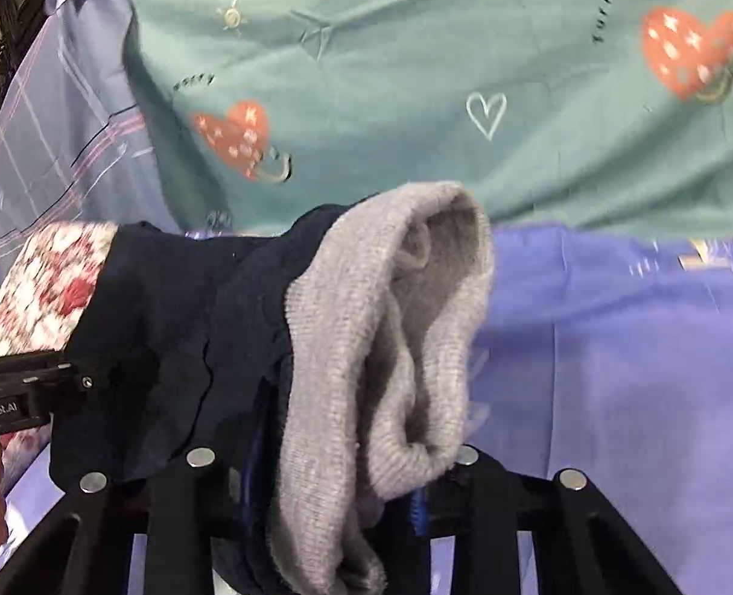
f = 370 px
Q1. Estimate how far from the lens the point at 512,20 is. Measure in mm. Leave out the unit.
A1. 277

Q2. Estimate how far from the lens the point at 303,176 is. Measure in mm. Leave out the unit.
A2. 491

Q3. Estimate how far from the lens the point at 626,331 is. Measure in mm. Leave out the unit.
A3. 277

